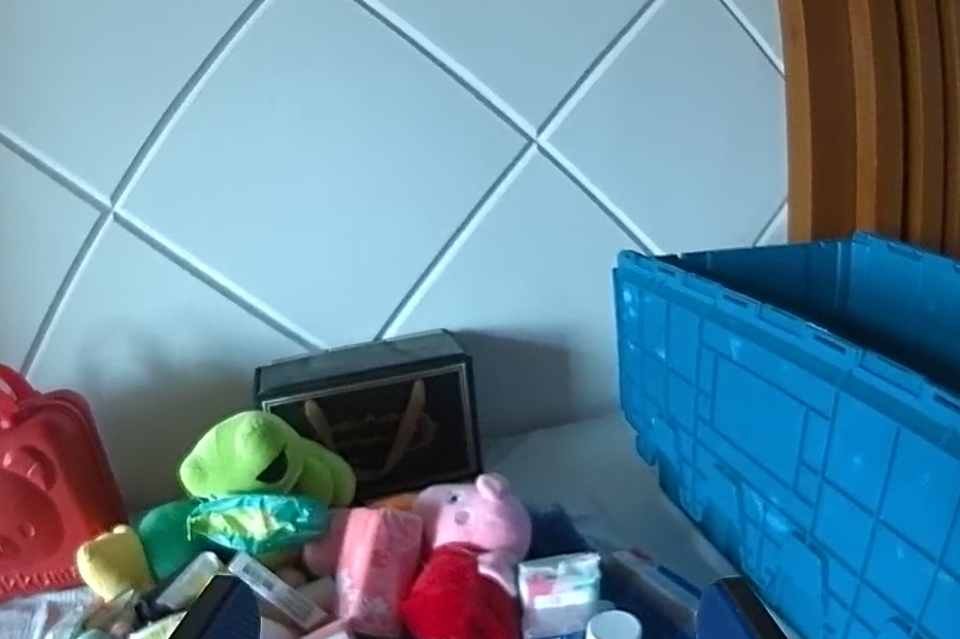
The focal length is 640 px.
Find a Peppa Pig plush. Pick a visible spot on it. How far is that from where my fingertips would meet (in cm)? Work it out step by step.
Where the fingertips would meet: pixel (478, 574), depth ≈ 13.1 cm
Peppa Pig plush: pixel (460, 608), depth ≈ 52.3 cm
Forward = object depth - fingertip depth = 52.3 - 13.1 = 39.2 cm
Right of the fingertips ≈ -1.6 cm
Down from the fingertips ≈ 13.5 cm
Distance = √(forward² + right² + down²) = √(39.2² + (-1.6)² + 13.5²) = 41.5 cm
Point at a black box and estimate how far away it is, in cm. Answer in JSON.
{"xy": [386, 404], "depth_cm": 79.6}
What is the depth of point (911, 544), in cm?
32.4
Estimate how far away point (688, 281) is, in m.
0.574
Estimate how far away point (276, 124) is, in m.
0.750
